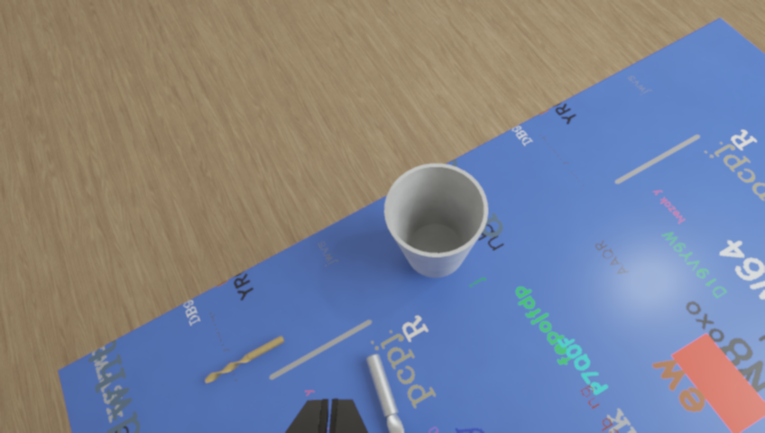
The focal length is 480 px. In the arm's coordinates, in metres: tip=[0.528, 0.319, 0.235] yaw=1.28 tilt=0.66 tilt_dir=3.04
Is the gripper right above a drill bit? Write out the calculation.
Drill bit: pixel (384, 393)
Where the gripper would land, going straight down: (390, 418)
Error right in the image ≈ -0.005 m
Error up in the image ≈ 0.019 m
Image right, in the arm's axes = (cos(yaw), sin(yaw)) = (cos(1.28), sin(1.28)) = (0.287, 0.958)
Image up, in the arm's axes = (-sin(yaw), cos(yaw)) = (-0.958, 0.287)
Move = error right · image right + error up · image up = -0.005 · (0.287, 0.958) + 0.019 · (-0.958, 0.287) = (-0.020, 0.001) m
New position = tip + move = (0.528, 0.319) + (-0.020, 0.001) = (0.508, 0.320) m
Length of the move = √((-0.020)² + 0.001²) = 0.02002 m
Lined up (within 0.02 m)? 0.02002 ≥ 0.02, so no
